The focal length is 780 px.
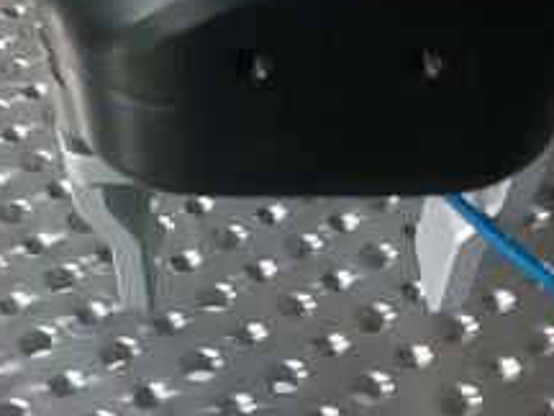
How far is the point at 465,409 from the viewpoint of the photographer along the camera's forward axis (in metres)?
0.177

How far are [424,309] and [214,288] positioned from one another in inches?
2.09

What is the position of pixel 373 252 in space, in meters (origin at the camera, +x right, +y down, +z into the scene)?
(0.025, 0.012, 0.208)

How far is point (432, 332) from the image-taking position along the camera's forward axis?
7.56 inches

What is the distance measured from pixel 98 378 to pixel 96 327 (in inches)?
0.57

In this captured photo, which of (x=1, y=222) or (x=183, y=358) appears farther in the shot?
(x=1, y=222)

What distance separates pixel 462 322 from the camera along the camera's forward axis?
7.64 inches

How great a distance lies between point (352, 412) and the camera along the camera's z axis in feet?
0.578

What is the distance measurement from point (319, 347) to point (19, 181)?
9.9 centimetres

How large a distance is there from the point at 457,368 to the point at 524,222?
53mm

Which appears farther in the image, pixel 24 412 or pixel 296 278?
pixel 296 278

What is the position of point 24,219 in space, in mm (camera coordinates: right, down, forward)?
(-69, 3, 210)

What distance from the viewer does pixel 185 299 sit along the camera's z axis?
0.640ft

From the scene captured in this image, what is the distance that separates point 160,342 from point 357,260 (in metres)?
0.057

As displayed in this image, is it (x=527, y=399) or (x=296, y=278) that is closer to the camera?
(x=527, y=399)

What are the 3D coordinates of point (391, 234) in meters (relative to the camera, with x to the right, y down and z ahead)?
(0.031, 0.007, 0.212)

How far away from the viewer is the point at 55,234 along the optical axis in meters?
0.207

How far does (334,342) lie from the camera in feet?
0.619

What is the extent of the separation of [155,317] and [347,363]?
4.8cm

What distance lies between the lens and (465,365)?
0.186 metres

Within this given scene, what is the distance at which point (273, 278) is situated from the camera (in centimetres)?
20.1
